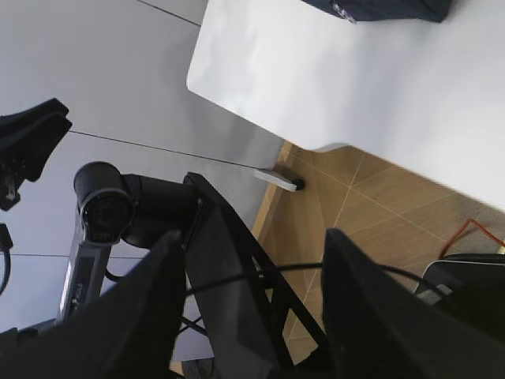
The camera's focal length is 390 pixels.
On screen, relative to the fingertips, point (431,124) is higher.
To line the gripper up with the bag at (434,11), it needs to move 156 mm right.
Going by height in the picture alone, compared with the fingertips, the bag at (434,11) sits higher.
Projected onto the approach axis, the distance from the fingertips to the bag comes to 245 mm.
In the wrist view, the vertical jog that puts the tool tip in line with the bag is 63 mm up.
